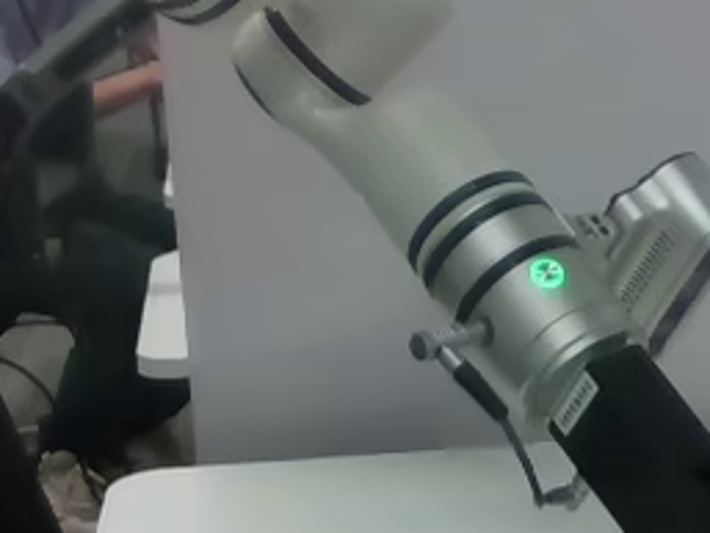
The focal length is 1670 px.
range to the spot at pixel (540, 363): 59cm.
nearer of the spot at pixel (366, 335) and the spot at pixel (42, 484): The spot at pixel (366, 335).
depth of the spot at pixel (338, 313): 95cm.
